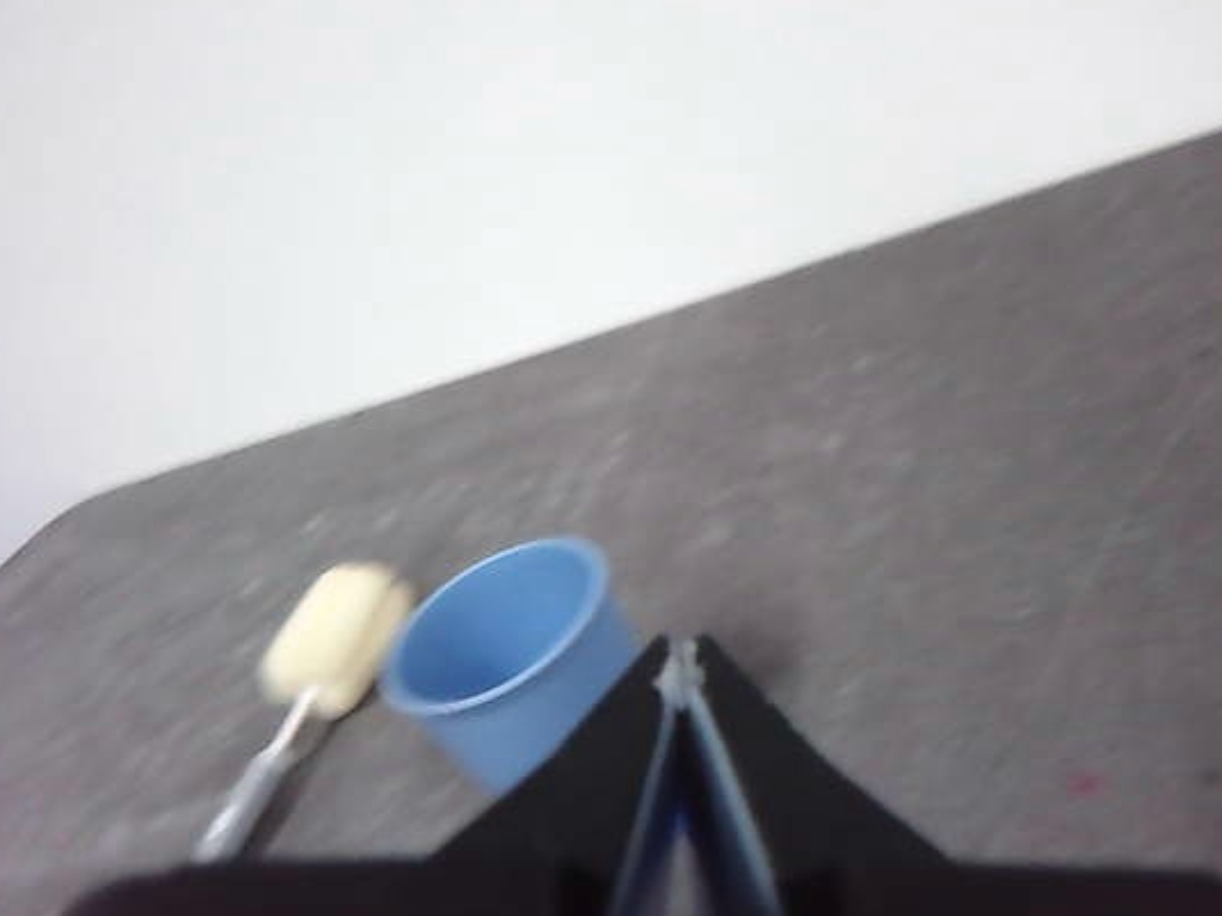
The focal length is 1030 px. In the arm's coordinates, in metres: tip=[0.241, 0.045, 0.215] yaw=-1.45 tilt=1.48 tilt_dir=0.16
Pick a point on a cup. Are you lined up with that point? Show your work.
Cup: at (519, 643)
Going straight down, the gripper lands: below the picture
Offset right in the picture ~ -0.107 m
Offset up in the picture ~ 0.200 m
Picture right, in the arm's axes = (cos(yaw), sin(yaw)) = (cos(-1.45), sin(-1.45)) = (0.121, -0.993)
Picture up, in the arm's axes = (-sin(yaw), cos(yaw)) = (0.993, 0.121)
Move = offset right * picture right + offset up * picture up = -0.107 * (0.121, -0.993) + 0.200 * (0.993, 0.121) = (0.186, 0.130) m
Target = tip + move = (0.241, 0.045) + (0.186, 0.130) = (0.427, 0.175) m
Length of the move = sqrt(0.186**2 + 0.130**2) = 0.227 m
Lined up (within 0.02 m)? 0.227 >= 0.02, so no
